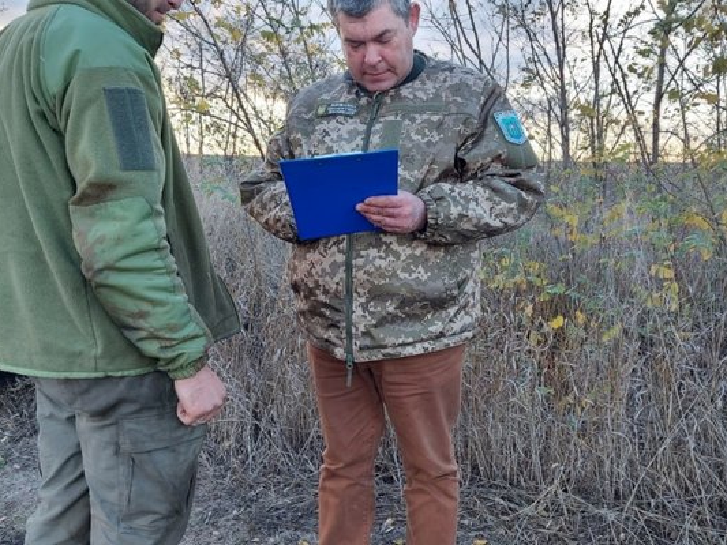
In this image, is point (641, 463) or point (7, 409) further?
point (7, 409)

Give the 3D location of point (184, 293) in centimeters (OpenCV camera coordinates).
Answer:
(-35, 4, 146)

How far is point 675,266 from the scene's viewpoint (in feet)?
10.5

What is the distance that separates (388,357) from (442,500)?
0.47 metres

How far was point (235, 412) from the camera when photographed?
334 centimetres

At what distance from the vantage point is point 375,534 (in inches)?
109

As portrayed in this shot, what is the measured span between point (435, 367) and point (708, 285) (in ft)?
5.34

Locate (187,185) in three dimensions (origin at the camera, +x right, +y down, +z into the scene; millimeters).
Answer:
(-387, -191, 1639)

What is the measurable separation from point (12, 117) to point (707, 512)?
2.46 meters

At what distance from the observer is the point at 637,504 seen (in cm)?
272

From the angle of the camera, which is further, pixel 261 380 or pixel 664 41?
pixel 261 380

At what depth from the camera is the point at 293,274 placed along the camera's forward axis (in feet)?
7.05

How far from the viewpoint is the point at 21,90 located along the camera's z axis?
1.40 meters

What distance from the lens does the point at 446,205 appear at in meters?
1.88

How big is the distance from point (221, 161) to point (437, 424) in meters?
3.17

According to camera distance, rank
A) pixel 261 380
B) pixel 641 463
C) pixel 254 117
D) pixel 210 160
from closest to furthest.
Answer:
pixel 641 463 → pixel 261 380 → pixel 254 117 → pixel 210 160

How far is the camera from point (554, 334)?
309cm

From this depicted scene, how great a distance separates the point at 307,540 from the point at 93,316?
1.63 m

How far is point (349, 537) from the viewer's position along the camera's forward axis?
2298mm

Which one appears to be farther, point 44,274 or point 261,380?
point 261,380

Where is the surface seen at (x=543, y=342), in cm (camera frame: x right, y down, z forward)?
(76, 29, 310)

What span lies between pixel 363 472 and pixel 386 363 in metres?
0.43

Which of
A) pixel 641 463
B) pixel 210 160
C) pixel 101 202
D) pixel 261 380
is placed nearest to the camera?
pixel 101 202
